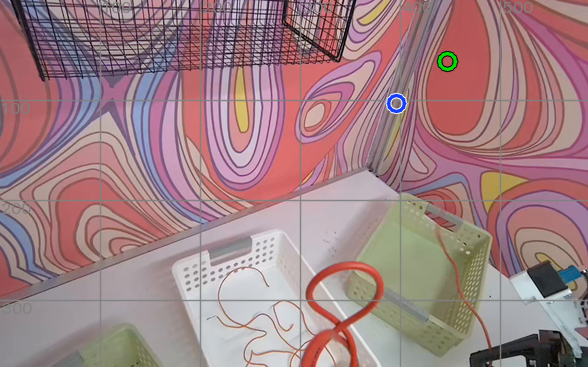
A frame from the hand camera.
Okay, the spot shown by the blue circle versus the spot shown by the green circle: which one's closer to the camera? spot shown by the green circle
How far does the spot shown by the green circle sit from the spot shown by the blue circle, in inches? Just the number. 6.3
